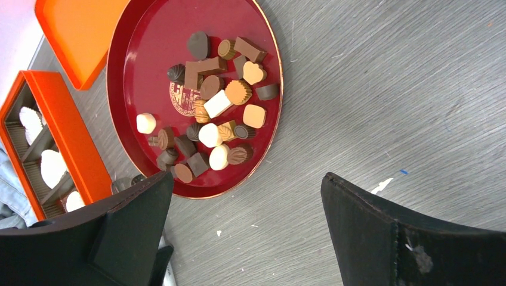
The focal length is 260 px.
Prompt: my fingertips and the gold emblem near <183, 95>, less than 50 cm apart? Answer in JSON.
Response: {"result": true}

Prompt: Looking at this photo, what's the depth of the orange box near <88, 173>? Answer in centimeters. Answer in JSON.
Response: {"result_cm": 46.5}

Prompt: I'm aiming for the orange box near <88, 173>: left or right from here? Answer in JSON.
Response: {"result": "left"}

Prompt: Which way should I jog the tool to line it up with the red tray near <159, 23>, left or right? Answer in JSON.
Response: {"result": "left"}

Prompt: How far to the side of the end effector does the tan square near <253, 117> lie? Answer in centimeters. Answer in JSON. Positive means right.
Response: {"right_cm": 0.8}

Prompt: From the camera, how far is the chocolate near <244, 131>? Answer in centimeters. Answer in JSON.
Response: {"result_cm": 31.6}

